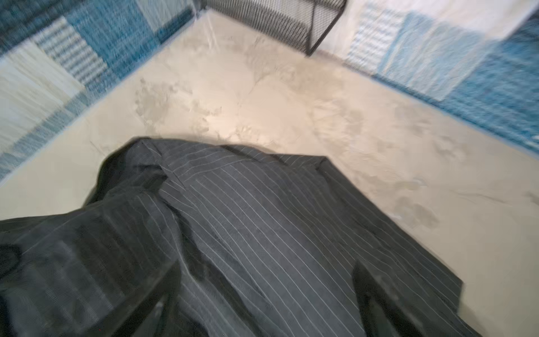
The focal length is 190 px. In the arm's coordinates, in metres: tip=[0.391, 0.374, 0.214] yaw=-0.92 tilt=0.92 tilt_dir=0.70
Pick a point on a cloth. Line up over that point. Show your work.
Cloth: at (264, 223)
Going straight down, the gripper lands at: (273, 268)
Offset right in the image ≈ -0.011 m
Offset up in the image ≈ 0.053 m
Image right, in the arm's axes = (cos(yaw), sin(yaw)) = (cos(-0.92), sin(-0.92)) = (0.606, -0.796)
Image up, in the arm's axes = (-sin(yaw), cos(yaw)) = (0.796, 0.606)
Move = offset right × image right + offset up × image up = -0.011 × (0.606, -0.796) + 0.053 × (0.796, 0.606) = (0.036, 0.041) m
New position = tip + move = (0.391, 0.374) + (0.036, 0.041) = (0.427, 0.415) m
Length of the move = √(0.036² + 0.041²) = 0.055 m
Already lined up (within 0.02 m)? 0.055 ≥ 0.02, so no
